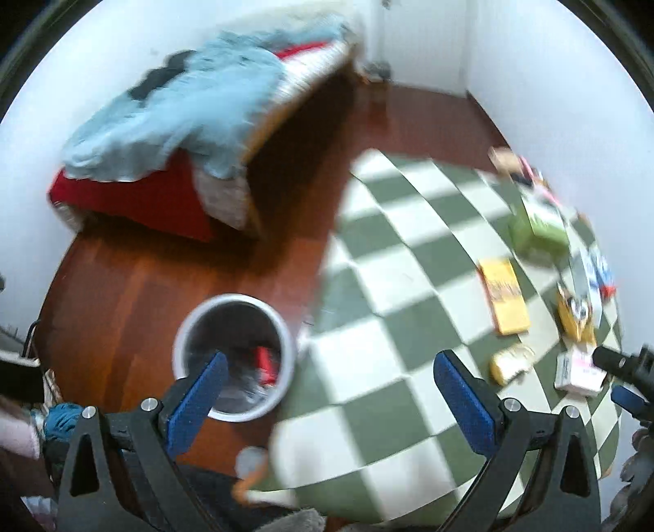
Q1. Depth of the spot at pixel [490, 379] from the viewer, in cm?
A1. 23.0 cm

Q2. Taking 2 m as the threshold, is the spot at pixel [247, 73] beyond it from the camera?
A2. nope

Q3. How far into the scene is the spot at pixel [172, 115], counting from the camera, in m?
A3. 0.457 m

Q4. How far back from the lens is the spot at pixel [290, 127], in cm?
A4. 137.9 cm

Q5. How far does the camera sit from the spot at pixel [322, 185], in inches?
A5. 41.6 in

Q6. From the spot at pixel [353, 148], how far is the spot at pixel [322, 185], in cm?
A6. 35.4 cm

